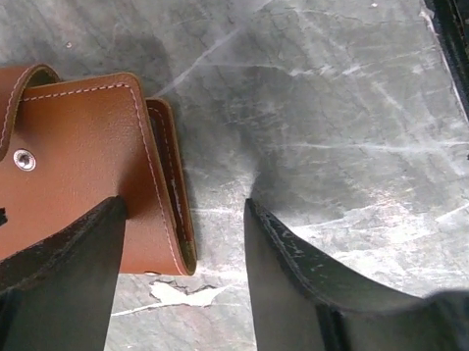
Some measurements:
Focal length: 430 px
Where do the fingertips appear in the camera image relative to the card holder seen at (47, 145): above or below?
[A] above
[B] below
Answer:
B
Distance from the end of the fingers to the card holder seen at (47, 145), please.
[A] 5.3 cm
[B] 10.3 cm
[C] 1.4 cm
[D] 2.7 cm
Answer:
A
